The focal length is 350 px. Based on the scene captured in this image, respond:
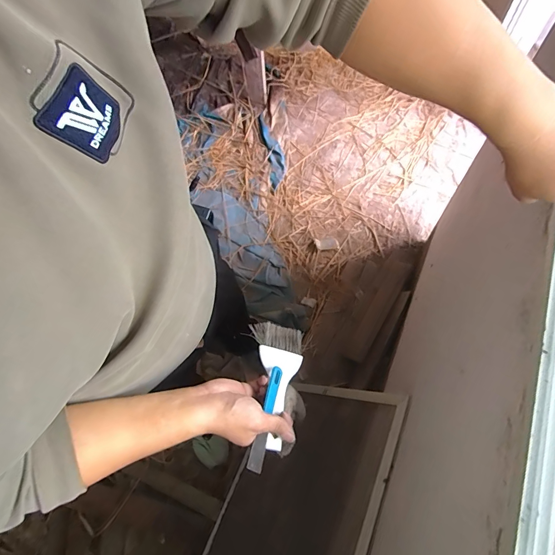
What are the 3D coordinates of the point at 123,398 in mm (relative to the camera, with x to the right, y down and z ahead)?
(-190, 150, 435)

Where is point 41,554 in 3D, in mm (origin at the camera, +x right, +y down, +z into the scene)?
(-708, 832, 1059)

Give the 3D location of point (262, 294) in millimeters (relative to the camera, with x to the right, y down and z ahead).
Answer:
(-62, 73, 1482)

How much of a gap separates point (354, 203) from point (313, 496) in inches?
48.53

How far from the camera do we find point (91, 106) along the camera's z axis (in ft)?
0.739

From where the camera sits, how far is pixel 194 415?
16.95 inches

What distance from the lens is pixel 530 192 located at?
1.145 feet

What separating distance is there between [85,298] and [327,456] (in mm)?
1145

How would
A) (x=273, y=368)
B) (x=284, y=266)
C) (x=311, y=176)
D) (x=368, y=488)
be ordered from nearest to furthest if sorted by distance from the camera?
(x=273, y=368)
(x=368, y=488)
(x=284, y=266)
(x=311, y=176)

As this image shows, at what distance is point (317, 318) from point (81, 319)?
3.891ft

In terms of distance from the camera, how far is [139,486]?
112.9 centimetres

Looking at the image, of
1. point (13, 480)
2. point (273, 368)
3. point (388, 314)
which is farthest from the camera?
point (388, 314)

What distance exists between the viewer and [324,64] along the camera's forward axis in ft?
6.939

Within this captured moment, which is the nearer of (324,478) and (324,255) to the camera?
(324,478)

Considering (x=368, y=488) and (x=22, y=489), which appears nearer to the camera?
(x=22, y=489)

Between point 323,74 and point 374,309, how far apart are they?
1512 mm

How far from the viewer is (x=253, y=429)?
17.59 inches

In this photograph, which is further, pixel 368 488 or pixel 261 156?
pixel 261 156

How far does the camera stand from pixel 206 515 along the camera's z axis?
1091 mm

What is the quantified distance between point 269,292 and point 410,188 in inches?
35.02

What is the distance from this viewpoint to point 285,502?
1.152 meters

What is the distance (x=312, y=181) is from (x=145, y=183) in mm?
1557

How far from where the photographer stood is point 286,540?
42.07 inches
